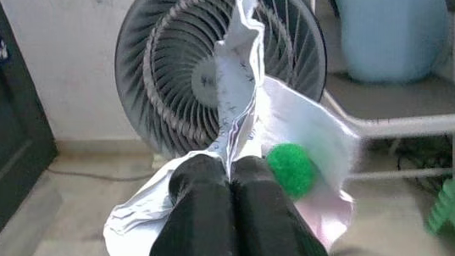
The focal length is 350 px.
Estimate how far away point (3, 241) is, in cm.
111.6
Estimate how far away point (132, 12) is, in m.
0.40
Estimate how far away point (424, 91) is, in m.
0.90
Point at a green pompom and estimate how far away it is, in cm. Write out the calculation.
Position in the image: (289, 162)
Opposite edges: (280, 144), (306, 193)
Apparent size = √((306 − 280)² + (193 − 144)²) = 55 px
Physical size ≈ 1.9 cm
Depth = focal length × physical size ÷ apparent size = 350 × 1.9 ÷ 55 = 12.1 cm
